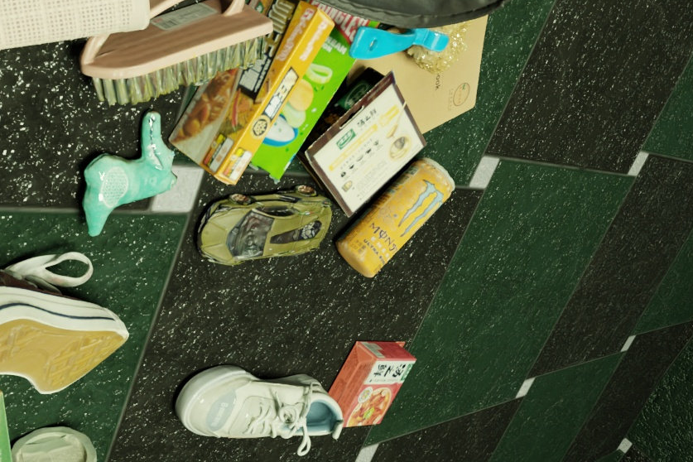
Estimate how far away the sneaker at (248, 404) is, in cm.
87.4
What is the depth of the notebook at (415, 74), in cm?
81.5
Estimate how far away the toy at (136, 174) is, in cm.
61.7
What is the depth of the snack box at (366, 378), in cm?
105.3
